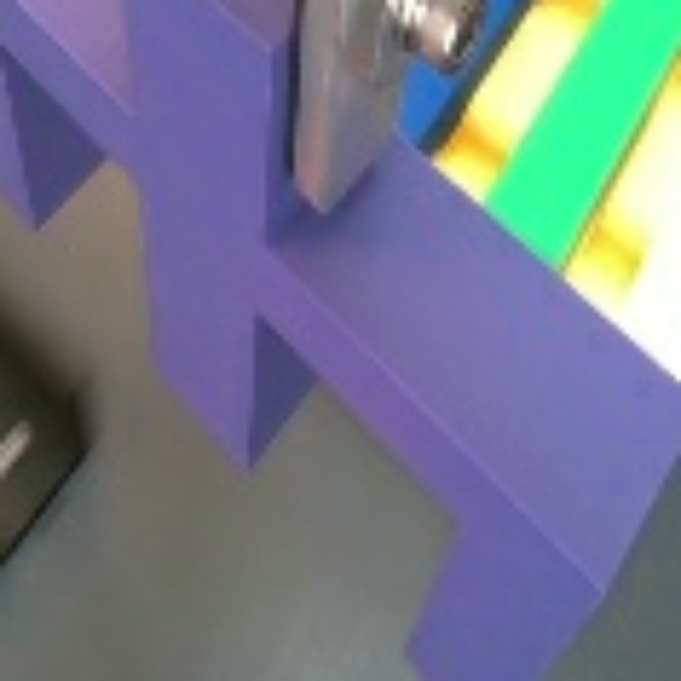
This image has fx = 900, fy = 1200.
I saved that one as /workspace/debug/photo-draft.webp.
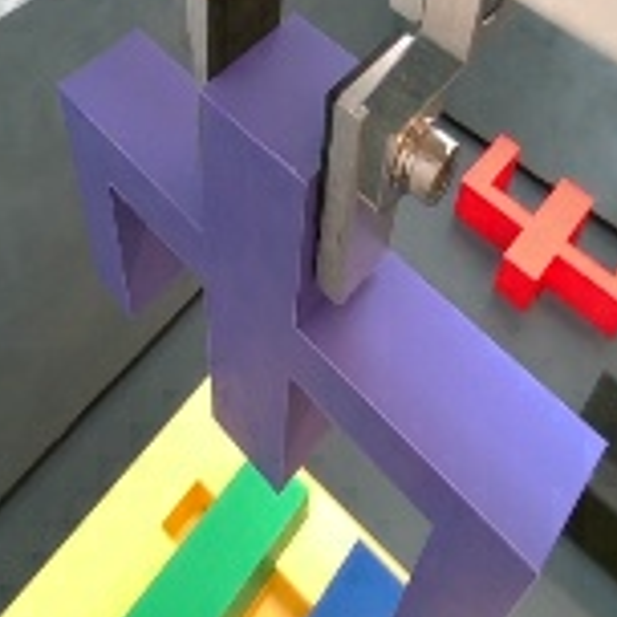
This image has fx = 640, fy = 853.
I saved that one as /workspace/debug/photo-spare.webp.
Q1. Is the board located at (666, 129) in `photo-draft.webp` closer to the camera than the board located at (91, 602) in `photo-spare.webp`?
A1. No

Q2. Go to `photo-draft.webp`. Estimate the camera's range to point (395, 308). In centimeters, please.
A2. 14.0 centimetres

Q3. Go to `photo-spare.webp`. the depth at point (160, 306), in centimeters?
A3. 49.8 centimetres

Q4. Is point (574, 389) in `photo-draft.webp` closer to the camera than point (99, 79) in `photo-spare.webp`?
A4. Yes

